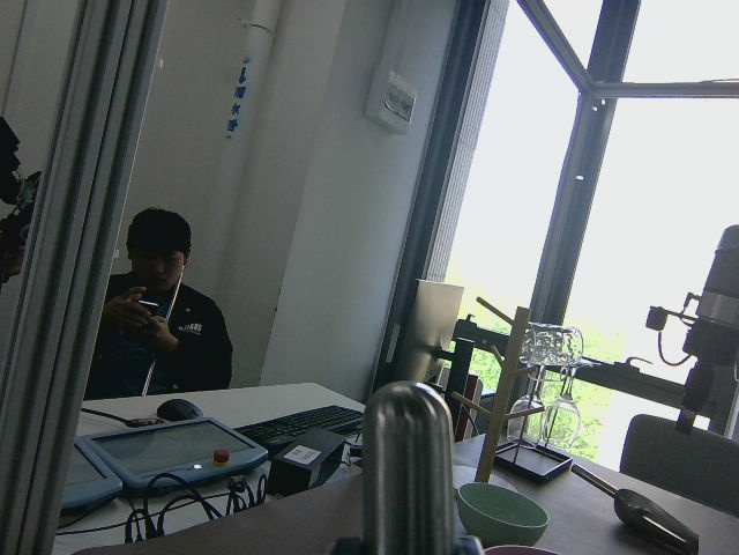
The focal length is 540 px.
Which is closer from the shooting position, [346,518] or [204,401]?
[346,518]

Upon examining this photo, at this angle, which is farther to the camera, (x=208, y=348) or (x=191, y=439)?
(x=208, y=348)

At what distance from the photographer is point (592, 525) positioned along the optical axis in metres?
0.923

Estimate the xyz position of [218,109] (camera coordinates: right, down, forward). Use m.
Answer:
(-0.702, -0.795, 2.494)

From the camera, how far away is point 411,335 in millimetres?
1017

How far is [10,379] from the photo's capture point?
43.6 cm

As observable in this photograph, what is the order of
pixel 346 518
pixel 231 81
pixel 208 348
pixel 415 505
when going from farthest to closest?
pixel 231 81 → pixel 208 348 → pixel 346 518 → pixel 415 505

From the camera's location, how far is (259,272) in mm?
2488

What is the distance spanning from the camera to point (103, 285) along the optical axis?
47.5cm

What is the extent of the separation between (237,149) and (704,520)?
7.281 ft

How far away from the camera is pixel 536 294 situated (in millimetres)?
1419

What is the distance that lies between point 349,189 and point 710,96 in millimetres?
1675

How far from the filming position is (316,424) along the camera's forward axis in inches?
52.87

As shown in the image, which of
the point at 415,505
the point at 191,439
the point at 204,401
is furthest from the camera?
the point at 204,401

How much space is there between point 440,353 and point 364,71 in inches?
70.70

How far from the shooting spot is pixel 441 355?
4.062ft

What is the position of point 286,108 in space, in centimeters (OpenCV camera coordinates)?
(-38.3, -79.3, 247.2)

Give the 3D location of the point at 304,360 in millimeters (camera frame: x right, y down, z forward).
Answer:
(-329, 397, 2685)

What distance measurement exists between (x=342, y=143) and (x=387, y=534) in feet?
8.378

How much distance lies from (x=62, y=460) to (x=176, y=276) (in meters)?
1.414

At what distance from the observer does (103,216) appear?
0.467 m

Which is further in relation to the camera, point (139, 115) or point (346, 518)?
point (346, 518)

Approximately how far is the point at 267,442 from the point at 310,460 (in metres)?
0.195
